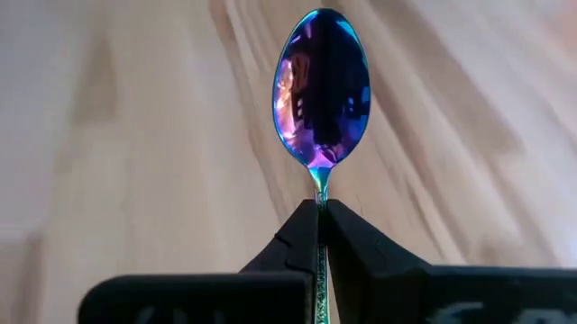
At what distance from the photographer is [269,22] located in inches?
9.64

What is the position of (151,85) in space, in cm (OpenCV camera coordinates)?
(-10.1, -5.5, 20.8)

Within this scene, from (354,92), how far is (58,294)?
17.0 cm

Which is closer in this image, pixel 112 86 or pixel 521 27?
pixel 112 86

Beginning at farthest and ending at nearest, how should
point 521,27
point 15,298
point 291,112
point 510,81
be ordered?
point 521,27 > point 510,81 > point 15,298 > point 291,112

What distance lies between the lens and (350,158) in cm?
18.7

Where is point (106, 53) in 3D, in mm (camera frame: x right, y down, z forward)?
(-142, -83, 220)

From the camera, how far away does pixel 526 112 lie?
0.700ft

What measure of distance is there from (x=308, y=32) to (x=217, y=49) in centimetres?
13.8

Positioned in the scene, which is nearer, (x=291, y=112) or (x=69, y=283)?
(x=291, y=112)

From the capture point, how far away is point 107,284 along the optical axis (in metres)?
0.035

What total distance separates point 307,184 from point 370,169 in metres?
0.041

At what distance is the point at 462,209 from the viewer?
0.175 m

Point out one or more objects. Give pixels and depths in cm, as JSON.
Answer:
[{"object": "iridescent purple-blue spoon", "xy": [322, 85], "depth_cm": 11.0}]

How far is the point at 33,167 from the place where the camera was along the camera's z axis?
6.84 inches

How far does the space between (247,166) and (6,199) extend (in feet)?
0.446

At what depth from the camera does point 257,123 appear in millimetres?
196

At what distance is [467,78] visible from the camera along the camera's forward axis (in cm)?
22.6
